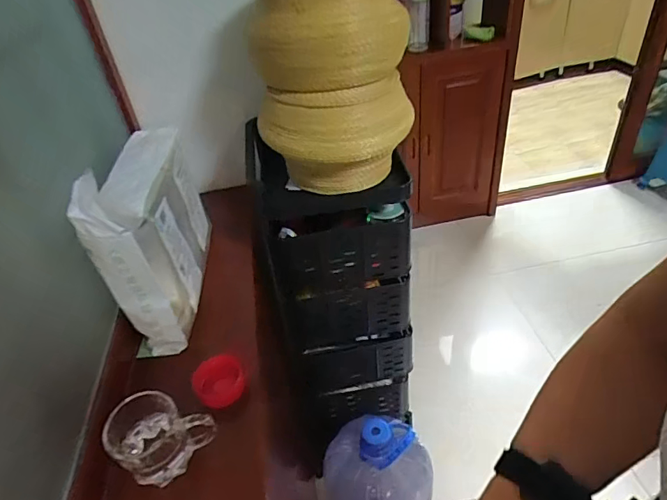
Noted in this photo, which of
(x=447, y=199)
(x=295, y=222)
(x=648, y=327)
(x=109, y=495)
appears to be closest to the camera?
(x=648, y=327)

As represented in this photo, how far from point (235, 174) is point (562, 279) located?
174.7cm

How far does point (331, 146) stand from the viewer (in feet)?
2.31

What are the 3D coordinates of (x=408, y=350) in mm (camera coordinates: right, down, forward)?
(176, 237, 1074)

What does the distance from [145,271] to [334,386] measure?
0.69 meters

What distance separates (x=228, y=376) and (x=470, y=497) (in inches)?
39.07

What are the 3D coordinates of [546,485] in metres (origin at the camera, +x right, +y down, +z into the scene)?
(0.152, 0.168, 0.324)

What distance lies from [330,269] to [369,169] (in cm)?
20.7

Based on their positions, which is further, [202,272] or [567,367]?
[202,272]

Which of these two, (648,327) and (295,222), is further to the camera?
(295,222)

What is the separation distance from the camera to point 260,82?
80.3cm

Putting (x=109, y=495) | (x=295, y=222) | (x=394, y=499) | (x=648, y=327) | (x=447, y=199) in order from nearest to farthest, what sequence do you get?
1. (x=648, y=327)
2. (x=109, y=495)
3. (x=295, y=222)
4. (x=394, y=499)
5. (x=447, y=199)

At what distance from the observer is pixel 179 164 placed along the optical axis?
0.74 metres

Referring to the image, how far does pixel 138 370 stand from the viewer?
0.66 metres

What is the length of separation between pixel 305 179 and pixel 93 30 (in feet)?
1.47

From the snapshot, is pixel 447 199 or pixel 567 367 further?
pixel 447 199

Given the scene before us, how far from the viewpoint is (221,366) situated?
610mm

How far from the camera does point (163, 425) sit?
0.54 meters

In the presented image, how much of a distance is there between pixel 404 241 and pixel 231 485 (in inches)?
19.31

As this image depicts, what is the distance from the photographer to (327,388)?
1.14m

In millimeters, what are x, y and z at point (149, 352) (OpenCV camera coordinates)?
(-272, 152, 673)

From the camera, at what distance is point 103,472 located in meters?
0.55

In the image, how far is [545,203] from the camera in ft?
8.83
